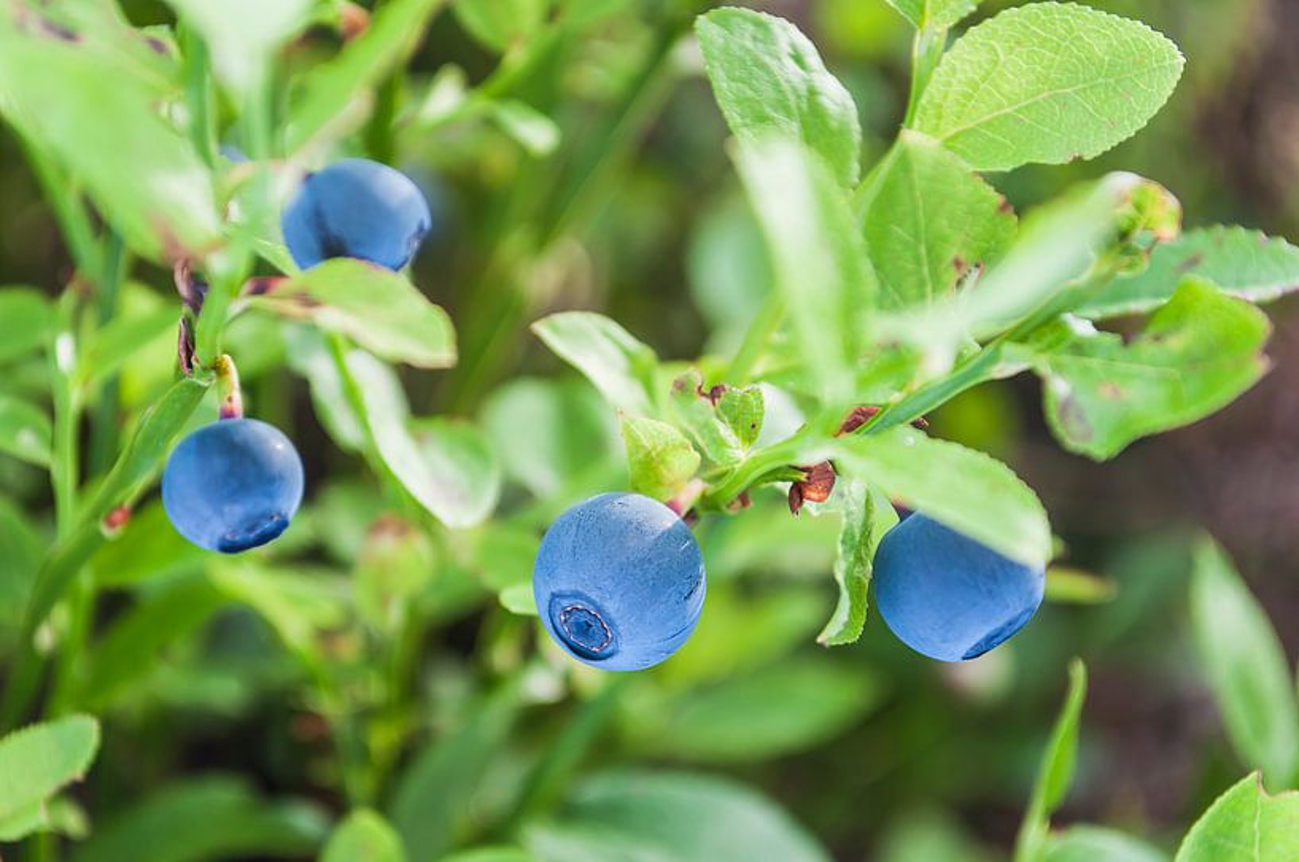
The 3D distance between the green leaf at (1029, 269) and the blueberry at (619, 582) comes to 0.03 metres.
